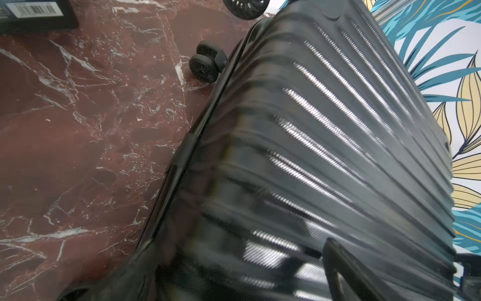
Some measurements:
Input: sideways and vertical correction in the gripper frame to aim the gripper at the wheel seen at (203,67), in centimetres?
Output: You'd move 6.2 centimetres to the left and 7.6 centimetres up.
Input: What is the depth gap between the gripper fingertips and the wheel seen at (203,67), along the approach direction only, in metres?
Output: I'd say 0.248 metres.
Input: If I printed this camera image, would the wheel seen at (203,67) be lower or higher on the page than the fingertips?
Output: In the camera image, the wheel seen at (203,67) appears higher than the fingertips.
